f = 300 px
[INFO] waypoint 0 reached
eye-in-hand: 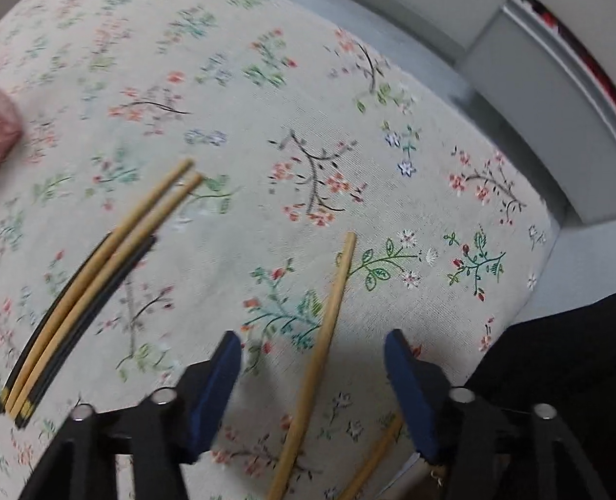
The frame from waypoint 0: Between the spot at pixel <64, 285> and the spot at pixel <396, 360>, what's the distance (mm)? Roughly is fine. roughly 173 mm
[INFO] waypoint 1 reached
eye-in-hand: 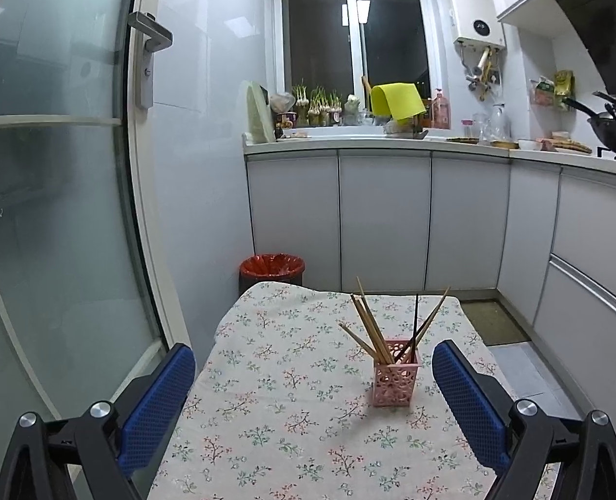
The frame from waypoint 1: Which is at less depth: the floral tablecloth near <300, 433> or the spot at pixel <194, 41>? Looks like the floral tablecloth near <300, 433>.
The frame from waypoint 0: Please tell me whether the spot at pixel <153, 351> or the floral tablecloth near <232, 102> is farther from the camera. Probably the floral tablecloth near <232, 102>.
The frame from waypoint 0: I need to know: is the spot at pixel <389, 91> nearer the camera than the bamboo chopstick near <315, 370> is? nope
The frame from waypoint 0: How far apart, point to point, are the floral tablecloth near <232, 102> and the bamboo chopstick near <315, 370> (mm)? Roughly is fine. About 145 mm apart.
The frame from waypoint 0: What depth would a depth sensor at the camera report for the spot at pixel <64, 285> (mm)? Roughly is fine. 128 mm or so.
